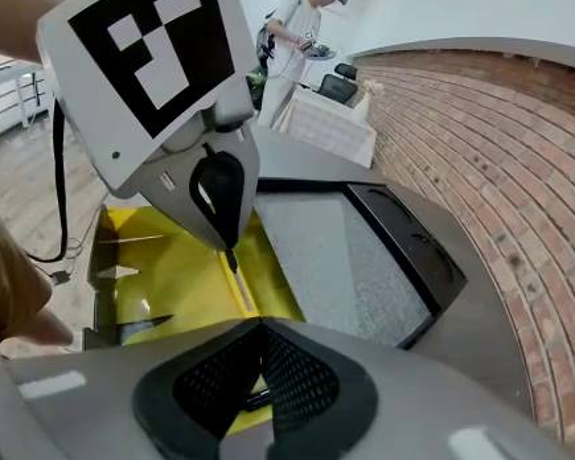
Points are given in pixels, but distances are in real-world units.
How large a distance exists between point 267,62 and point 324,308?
180.3cm

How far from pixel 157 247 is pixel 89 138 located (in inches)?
6.92

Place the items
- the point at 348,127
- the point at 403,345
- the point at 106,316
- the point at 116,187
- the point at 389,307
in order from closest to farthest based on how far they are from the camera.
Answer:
the point at 116,187 → the point at 106,316 → the point at 403,345 → the point at 389,307 → the point at 348,127

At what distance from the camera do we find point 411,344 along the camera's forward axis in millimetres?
141

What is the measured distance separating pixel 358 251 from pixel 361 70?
310.1 centimetres

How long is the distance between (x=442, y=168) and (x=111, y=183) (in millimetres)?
1079

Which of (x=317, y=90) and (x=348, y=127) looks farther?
(x=317, y=90)

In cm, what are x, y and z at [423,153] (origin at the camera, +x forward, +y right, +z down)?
(91.0, 71.5, -38.5)

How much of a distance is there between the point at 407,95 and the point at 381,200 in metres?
1.41

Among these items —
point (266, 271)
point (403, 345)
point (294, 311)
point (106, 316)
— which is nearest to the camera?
point (106, 316)

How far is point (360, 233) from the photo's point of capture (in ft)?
0.77

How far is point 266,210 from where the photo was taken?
20.4 cm

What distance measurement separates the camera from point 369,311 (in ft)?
0.54

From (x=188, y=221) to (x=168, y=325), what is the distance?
9.8 cm

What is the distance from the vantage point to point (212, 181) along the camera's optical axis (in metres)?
0.17

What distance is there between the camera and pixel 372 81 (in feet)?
3.48

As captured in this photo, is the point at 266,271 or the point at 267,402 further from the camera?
the point at 266,271

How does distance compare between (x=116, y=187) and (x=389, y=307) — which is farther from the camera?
(x=389, y=307)

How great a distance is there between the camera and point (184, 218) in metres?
0.12

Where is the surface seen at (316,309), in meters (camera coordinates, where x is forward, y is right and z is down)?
(0.148, 0.023, 0.061)

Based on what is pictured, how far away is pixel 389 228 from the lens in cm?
24.0

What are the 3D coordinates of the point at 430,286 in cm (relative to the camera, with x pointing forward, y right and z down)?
(19.3, 15.5, 6.1)

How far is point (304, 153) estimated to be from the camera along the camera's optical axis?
488 mm
